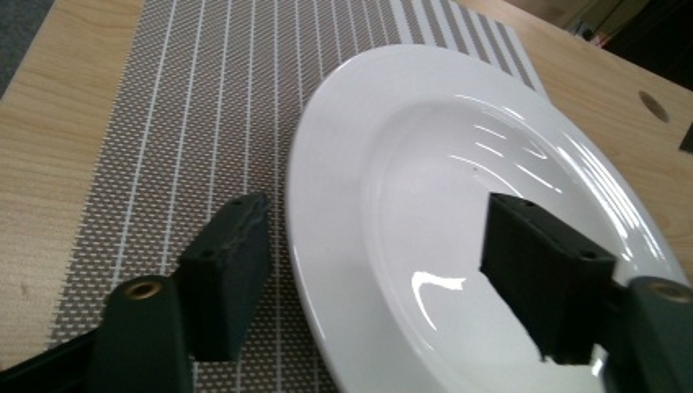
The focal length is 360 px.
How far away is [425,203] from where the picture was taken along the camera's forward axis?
7.00 inches

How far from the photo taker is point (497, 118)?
0.654 feet

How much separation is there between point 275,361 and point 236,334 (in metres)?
0.05

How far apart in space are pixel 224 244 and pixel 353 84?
0.10m

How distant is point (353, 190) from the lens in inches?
4.98

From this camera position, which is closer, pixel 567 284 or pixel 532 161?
pixel 567 284

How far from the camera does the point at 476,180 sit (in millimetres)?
200

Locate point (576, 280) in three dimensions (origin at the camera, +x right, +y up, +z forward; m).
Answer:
(0.043, -0.016, 0.067)

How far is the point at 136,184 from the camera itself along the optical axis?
4.91 inches

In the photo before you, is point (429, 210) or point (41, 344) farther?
point (429, 210)

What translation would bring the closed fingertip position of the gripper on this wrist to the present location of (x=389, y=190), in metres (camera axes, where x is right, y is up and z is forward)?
(0.010, 0.010, 0.049)

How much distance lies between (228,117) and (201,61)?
0.03m

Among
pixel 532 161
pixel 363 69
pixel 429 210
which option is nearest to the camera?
pixel 363 69

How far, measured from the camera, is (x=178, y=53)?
0.526 feet

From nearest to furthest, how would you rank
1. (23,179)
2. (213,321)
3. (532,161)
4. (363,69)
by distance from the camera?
(213,321) < (23,179) < (363,69) < (532,161)

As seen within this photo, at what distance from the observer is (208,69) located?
0.16 m

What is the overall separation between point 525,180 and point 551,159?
1.9 cm

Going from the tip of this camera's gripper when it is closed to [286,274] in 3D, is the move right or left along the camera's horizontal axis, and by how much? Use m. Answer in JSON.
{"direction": "left", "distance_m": 0.032}

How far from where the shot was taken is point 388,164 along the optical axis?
0.16 metres

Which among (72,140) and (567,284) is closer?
(567,284)

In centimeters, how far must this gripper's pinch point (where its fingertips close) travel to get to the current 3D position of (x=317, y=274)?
2.7

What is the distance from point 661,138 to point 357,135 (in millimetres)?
409

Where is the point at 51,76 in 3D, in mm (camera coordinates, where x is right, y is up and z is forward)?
(-110, 45, 131)

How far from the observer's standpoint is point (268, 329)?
0.12 meters

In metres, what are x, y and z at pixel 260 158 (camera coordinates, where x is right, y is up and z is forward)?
(-0.037, 0.017, 0.152)

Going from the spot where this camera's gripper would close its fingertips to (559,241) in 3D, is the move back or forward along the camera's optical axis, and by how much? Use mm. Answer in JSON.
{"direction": "back", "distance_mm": 42}
